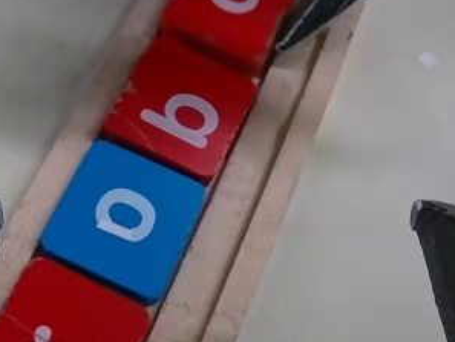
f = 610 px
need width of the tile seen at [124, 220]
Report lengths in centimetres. 3.0 cm.
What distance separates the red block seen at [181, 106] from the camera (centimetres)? 15.4 cm.
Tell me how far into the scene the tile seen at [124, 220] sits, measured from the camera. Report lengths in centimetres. 14.1 cm.
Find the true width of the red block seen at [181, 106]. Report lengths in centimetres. 3.1 cm.
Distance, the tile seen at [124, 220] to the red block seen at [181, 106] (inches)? 1.3 in.
